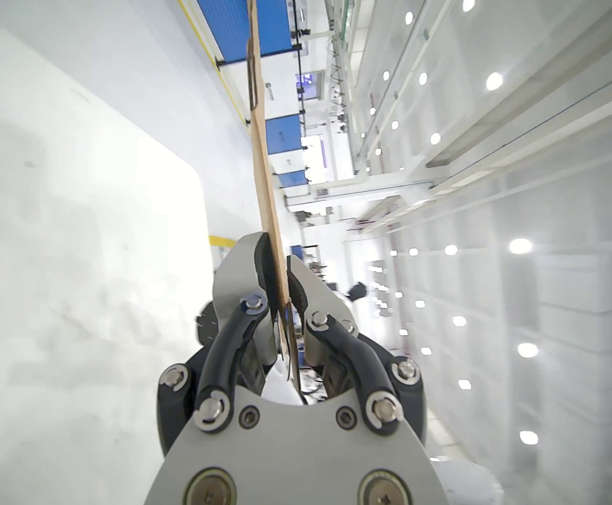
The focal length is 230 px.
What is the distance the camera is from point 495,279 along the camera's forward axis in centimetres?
467.7

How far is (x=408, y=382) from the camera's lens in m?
0.07

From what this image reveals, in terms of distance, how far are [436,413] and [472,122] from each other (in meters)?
7.80

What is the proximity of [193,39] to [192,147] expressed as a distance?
4.422ft

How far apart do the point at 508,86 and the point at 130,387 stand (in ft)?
16.53

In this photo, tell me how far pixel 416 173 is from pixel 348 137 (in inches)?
94.84

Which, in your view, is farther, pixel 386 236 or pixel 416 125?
pixel 386 236

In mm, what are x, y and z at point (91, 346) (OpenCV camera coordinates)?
(-265, 112, 277)

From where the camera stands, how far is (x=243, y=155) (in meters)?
3.66

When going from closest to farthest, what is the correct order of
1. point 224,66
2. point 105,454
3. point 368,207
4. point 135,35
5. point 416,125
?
point 105,454 → point 135,35 → point 224,66 → point 416,125 → point 368,207

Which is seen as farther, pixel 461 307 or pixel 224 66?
pixel 461 307

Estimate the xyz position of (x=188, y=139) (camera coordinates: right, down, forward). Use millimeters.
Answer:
(-987, -1066, 2004)

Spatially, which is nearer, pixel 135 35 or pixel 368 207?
pixel 135 35

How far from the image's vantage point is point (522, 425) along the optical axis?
4212mm

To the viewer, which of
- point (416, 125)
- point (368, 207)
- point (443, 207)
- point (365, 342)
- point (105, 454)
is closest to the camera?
point (365, 342)

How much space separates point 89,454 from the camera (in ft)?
0.80

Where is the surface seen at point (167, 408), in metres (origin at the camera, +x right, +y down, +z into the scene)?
(-0.038, 0.043, 0.063)

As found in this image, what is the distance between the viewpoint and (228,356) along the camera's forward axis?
7.2cm

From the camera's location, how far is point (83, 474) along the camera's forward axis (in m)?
0.23

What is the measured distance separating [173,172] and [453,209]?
657.0 centimetres

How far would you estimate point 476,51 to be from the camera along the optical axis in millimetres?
3247

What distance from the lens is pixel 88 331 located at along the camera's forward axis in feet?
0.91

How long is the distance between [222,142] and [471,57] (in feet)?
13.83
